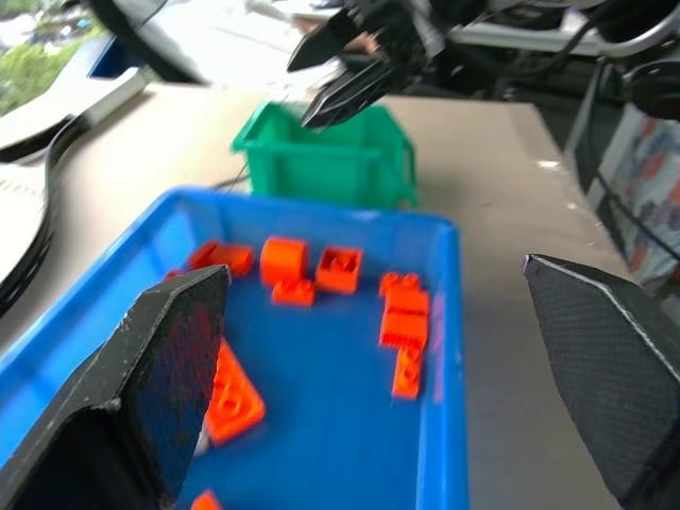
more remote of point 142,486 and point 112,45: Point 112,45.
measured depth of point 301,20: 940 millimeters.
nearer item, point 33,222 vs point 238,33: Point 33,222.
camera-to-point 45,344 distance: 214 millimeters.
